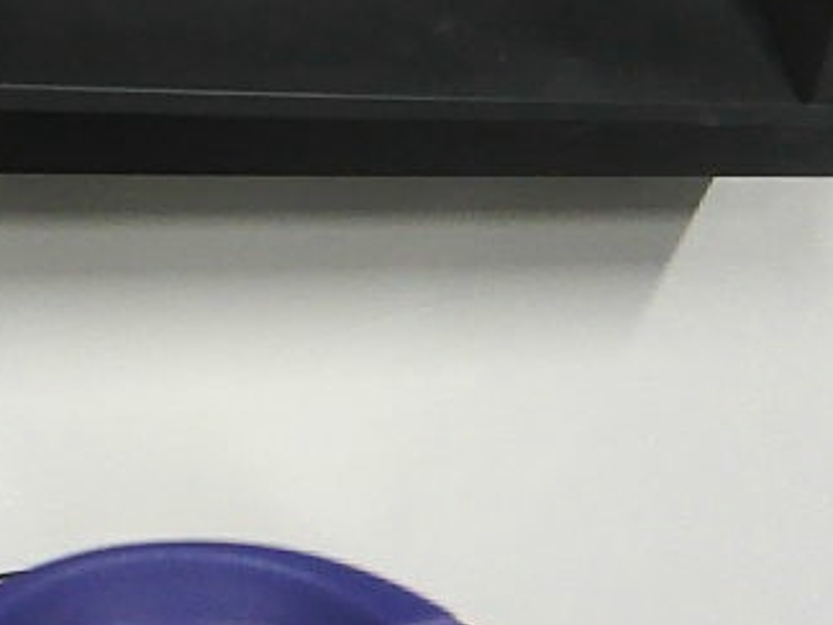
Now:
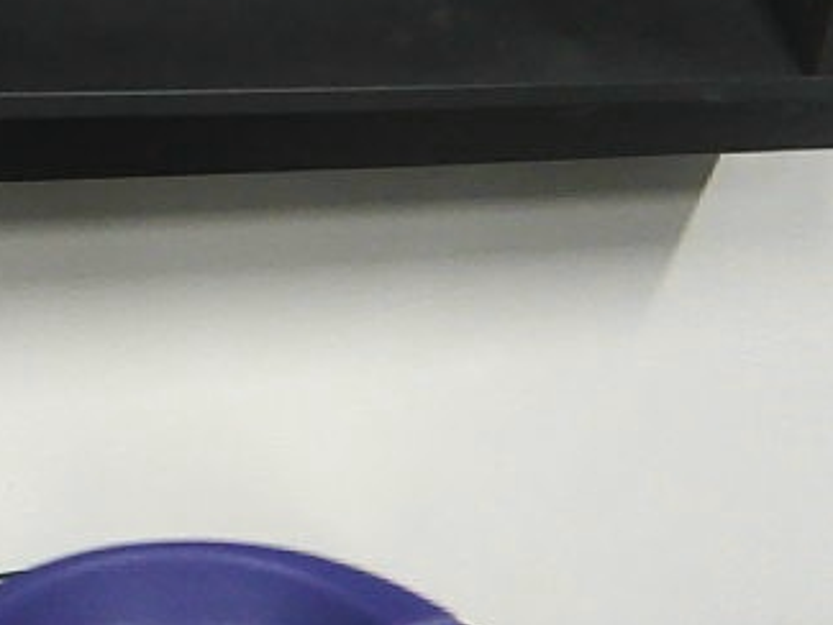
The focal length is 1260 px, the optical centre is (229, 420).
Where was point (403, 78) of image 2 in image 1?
[404, 87]
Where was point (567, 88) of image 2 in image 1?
[566, 105]
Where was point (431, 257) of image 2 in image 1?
[424, 266]
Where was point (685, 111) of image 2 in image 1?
[682, 132]
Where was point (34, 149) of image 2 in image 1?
[33, 143]
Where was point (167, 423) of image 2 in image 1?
[154, 421]
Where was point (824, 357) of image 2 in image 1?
[807, 381]
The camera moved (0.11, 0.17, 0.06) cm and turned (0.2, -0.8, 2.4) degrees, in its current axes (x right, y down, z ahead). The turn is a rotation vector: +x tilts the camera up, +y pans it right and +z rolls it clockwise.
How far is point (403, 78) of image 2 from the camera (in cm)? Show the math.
In image 1: (404, 87)
Lens distortion: small
With the camera's turn undone = (404, 87) rotated by (-0.2, 0.8, -2.4) degrees = (408, 84)
Parallax in y = 84 − 78 = 6 px, too small to triangulate
Estimated depth ≈ 34.6 cm
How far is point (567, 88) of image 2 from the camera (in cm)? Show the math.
In image 1: (566, 105)
Lens distortion: small
With the camera's turn undone = (566, 105) rotated by (-0.2, 0.8, -2.4) degrees = (571, 94)
Parallax in y = 94 − 88 = 6 px, too small to triangulate
Estimated depth ≈ 35.5 cm
